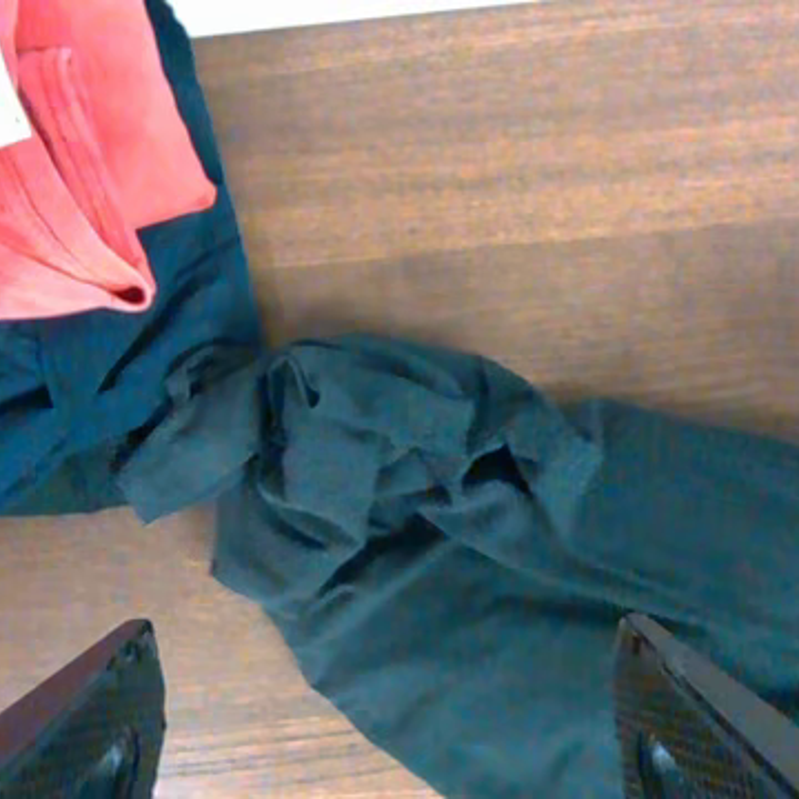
<question>Is the cloth near (458,520) left or right of the fingertips from this viewpoint?</question>
<answer>right</answer>
<question>Moving the gripper 40 centimetres ahead, are its fingertips carried past the cloth near (458,520)?</question>
<answer>yep</answer>
